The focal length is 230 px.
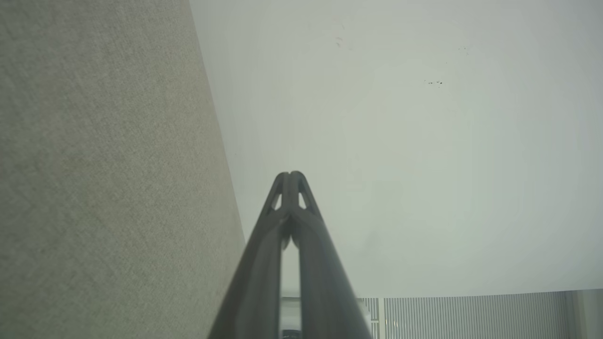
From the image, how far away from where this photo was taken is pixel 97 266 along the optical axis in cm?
15.5

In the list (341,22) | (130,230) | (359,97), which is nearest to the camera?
(130,230)

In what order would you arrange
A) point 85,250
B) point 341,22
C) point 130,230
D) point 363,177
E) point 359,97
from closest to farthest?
point 85,250
point 130,230
point 341,22
point 359,97
point 363,177

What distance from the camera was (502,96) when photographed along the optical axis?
576mm

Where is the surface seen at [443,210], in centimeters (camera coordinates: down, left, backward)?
(16.8, -49.1, -77.4)

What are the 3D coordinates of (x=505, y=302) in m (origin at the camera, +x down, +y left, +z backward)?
(0.678, -0.984, -1.035)

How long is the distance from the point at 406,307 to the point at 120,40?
4.498ft

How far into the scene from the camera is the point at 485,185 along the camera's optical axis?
0.72 m

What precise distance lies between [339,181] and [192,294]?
1.822 feet

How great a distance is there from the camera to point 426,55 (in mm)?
537

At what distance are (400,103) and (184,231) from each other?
0.58m

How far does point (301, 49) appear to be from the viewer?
0.53 meters

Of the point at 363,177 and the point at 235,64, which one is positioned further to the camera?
the point at 363,177

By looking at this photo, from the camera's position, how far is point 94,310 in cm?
15.3

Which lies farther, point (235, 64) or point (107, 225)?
point (235, 64)

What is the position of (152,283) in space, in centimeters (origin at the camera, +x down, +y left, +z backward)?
(11.4, 13.8, -21.0)

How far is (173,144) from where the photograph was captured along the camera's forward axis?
24.2cm

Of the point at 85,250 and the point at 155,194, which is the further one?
the point at 155,194

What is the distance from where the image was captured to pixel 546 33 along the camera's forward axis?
0.48 metres

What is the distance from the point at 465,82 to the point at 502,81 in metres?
0.10

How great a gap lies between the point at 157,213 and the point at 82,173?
0.08 metres

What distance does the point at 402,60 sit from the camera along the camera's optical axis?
21.43 inches

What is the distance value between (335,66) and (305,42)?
0.09 metres
